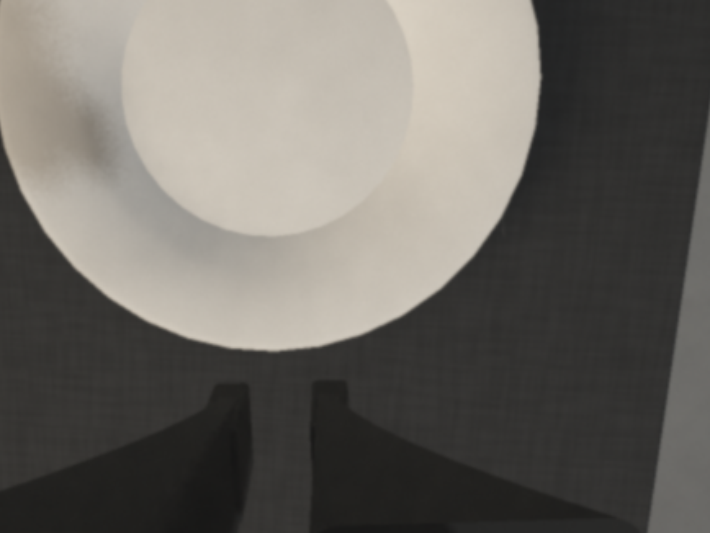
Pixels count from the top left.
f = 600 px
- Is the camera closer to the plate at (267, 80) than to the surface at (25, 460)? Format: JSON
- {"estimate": true}
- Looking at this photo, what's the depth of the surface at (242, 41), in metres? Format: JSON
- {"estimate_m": 0.199}
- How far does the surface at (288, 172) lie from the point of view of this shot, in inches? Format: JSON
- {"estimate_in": 8.3}
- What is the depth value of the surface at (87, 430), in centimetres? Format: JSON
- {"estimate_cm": 23.5}
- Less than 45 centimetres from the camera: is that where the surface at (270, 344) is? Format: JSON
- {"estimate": true}
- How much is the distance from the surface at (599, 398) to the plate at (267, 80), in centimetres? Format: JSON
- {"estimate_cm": 16.9}
